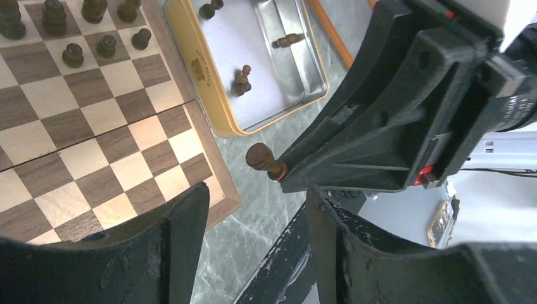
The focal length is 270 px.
Question: Hey, is the board seen at [109, 147] within 300 mm of your fingertips right now? True or false?
Answer: true

Question: Where is the pawn seen at [107, 44] left-right relative to the gripper fingers, and how far? Tell me briefly.
Answer: My estimate is 137 mm to the left.

Question: Is the gripper going to be short of the pawn seen at [107, 44] even after moving 60 mm in the direction it points? True or false?
Answer: true

